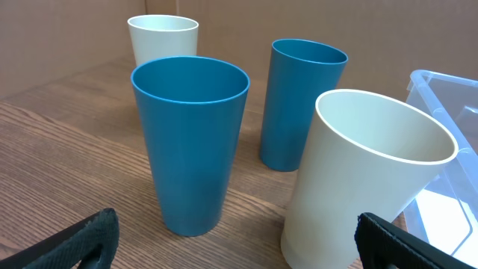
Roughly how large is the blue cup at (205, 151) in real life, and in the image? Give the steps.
Physical span ≈ 16.6 cm
Opposite edges: (185, 56), (220, 216)
Span in the image = √((220 - 185)² + (216 - 56)²) = 164 px
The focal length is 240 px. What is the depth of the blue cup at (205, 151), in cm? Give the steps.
Distance from the camera = focal length × physical span / span in the image = 240 × 16.6 / 164 = 24.3 cm
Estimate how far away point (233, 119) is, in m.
0.180
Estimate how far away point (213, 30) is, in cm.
60.4
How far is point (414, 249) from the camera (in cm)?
6.6
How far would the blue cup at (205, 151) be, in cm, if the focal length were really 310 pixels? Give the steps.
Distance from the camera = focal length × physical span / span in the image = 310 × 16.6 / 164 = 31.4 cm
